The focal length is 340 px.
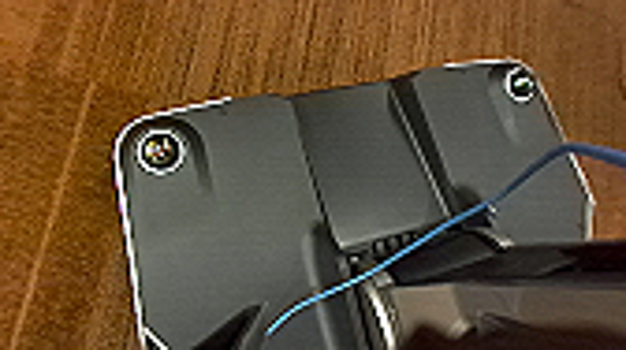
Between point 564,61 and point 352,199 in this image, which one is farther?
point 564,61

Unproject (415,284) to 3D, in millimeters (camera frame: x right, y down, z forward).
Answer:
(97, 104, 319)

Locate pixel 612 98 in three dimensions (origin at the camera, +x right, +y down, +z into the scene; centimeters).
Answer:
(90.1, -23.0, 101.5)

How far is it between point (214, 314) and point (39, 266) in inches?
16.94

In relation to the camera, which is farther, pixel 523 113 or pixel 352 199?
pixel 523 113

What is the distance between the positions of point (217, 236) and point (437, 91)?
0.380 metres

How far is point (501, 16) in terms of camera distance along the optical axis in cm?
91.6

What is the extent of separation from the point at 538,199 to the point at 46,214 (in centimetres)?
83.1

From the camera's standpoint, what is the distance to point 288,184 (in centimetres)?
42.7

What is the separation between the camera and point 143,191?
39.4 cm

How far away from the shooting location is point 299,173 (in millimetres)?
432

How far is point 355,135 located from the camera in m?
0.504

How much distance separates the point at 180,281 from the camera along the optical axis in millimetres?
386

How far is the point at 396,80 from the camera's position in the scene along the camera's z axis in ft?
1.777

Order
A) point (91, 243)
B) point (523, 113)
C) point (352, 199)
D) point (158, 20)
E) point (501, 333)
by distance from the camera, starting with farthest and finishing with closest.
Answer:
point (158, 20) → point (91, 243) → point (523, 113) → point (352, 199) → point (501, 333)

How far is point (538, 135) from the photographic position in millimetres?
537

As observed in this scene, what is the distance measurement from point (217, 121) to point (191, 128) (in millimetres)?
33

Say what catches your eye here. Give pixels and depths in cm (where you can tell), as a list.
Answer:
- thin blue cable [419,243]
- brown wood floor [83,76]: 65.5 cm
